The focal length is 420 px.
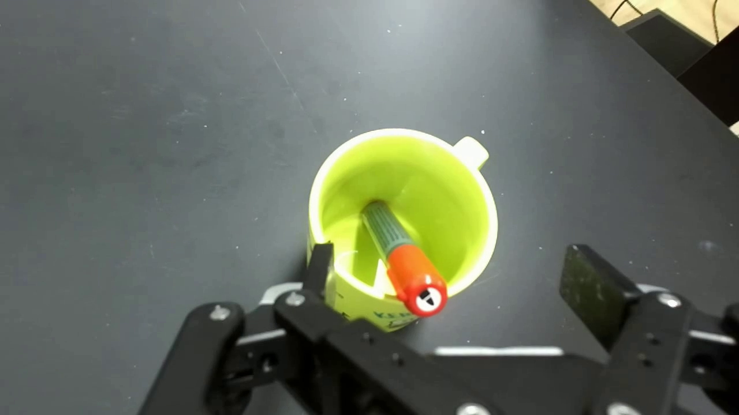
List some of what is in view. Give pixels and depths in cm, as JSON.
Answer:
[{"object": "pen", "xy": [402, 254], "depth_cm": 17.5}]

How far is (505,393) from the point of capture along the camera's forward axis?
84 mm

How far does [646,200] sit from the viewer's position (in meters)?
0.335

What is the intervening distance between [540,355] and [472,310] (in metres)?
0.185

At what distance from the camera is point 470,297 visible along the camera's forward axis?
0.916 ft

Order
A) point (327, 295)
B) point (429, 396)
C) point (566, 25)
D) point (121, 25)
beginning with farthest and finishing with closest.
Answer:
point (566, 25) → point (121, 25) → point (327, 295) → point (429, 396)

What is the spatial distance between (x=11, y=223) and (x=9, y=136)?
2.47 inches

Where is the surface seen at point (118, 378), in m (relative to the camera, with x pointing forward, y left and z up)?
(0.229, 0.137, -0.091)

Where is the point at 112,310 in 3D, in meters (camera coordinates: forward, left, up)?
(0.242, 0.147, -0.058)

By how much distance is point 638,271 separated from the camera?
12.14 inches

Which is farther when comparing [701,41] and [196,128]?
[701,41]

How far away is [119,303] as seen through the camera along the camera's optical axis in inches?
9.59

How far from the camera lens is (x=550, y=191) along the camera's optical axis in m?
0.324

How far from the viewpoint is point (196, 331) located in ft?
0.330

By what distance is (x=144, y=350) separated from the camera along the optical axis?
0.236 metres

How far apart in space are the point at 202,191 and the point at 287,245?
6.8 cm

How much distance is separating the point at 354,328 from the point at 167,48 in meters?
0.308

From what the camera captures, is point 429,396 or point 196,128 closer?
point 429,396
